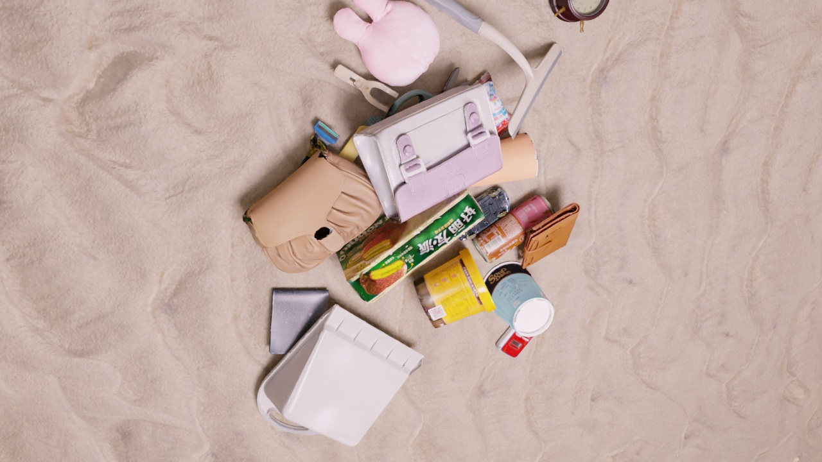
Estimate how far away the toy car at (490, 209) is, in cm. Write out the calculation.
Edge pixels: (459, 238), (510, 203)
Real size: about 10.9 cm
Apparent size = sqrt((510 - 459)^2 + (238 - 203)^2) = 62 px
Focal length: about 590 px
Depth = focal length * real size / apparent size = 590 * 10.9 / 62 = 103.7 cm
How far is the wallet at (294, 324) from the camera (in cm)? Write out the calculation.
Edge pixels: (284, 287), (284, 354)
Real size: about 11.6 cm
Apparent size = 354 - 287 = 67 px
Depth = focal length * real size / apparent size = 590 * 11.6 / 67 = 102.1 cm
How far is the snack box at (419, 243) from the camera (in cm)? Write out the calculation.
Edge pixels: (358, 294), (478, 202)
Real size: about 24.8 cm
Apparent size = sqrt((478 - 358)^2 + (294 - 202)^2) = 151 px
Depth = focal length * real size / apparent size = 590 * 24.8 / 151 = 96.9 cm
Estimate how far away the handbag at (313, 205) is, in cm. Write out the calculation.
Edge pixels: (265, 253), (364, 171)
Real size: about 19.8 cm
Apparent size = sqrt((364 - 265)^2 + (253 - 171)^2) = 129 px
Depth = focal length * real size / apparent size = 590 * 19.8 / 129 = 90.6 cm
